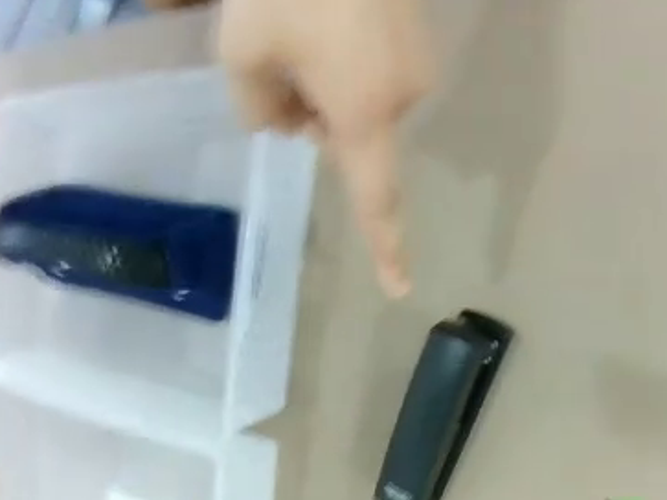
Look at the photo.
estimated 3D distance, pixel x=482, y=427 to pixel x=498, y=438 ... 1.1 cm.
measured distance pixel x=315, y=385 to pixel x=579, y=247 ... 18.3 cm.
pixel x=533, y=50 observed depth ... 36.5 cm.
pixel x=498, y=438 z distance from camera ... 35.4 cm.
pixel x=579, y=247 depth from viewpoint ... 34.3 cm.
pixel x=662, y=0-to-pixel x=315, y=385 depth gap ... 8.4 cm.
